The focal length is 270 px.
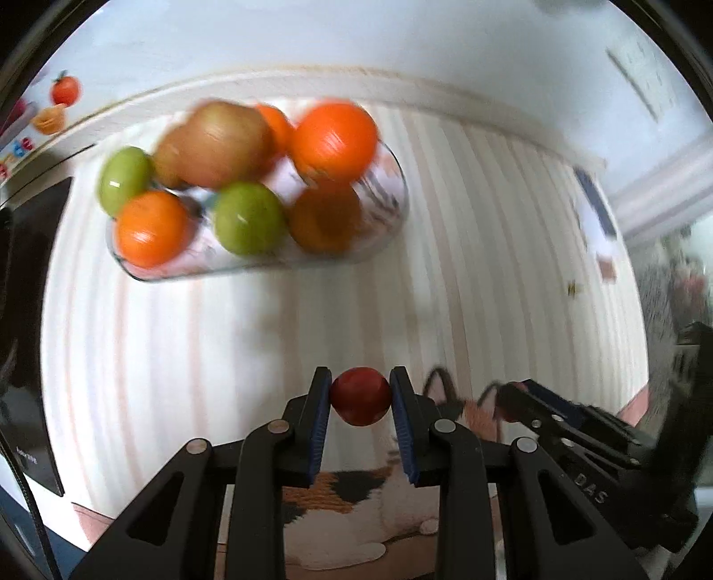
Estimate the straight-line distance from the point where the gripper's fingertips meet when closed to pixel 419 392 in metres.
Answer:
0.120

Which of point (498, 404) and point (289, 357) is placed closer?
point (498, 404)

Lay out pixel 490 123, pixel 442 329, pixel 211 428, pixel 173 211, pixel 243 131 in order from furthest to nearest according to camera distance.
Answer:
pixel 490 123
pixel 442 329
pixel 211 428
pixel 173 211
pixel 243 131

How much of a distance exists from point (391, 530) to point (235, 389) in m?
0.197

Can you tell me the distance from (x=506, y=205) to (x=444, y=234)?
121 mm

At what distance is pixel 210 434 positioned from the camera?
0.608 feet

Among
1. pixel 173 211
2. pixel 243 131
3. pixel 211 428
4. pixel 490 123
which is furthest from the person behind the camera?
pixel 490 123

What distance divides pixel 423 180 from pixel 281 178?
15.4cm

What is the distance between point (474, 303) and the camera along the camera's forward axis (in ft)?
0.848

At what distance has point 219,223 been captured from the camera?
0.175m

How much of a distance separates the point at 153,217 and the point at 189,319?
0.092 meters

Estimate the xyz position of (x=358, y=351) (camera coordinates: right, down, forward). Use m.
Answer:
(-0.001, 0.041, 0.226)

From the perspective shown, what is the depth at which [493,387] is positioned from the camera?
0.800 ft

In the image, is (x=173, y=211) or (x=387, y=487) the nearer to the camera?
(x=173, y=211)

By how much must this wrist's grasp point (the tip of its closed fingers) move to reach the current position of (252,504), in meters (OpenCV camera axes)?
(-0.024, 0.011, -0.084)

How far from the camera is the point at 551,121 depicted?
30.9 centimetres

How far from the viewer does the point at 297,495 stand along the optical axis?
0.611 feet

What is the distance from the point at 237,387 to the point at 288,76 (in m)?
0.342

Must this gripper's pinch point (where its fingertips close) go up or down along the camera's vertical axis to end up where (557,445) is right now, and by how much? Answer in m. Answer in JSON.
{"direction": "down", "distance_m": 0.043}

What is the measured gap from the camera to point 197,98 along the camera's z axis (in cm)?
22.4

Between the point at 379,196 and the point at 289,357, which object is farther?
the point at 379,196

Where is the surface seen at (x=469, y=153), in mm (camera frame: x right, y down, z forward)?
(151, -204, 311)

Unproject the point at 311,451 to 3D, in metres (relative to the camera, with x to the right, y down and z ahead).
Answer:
(-0.014, 0.044, 0.072)

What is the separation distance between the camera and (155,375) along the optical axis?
0.607ft

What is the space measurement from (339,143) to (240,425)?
0.237 m

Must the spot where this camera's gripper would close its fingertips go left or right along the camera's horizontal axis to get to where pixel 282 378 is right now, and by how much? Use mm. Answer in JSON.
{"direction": "left", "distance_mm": 61}

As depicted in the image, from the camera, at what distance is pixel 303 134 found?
0.616 ft
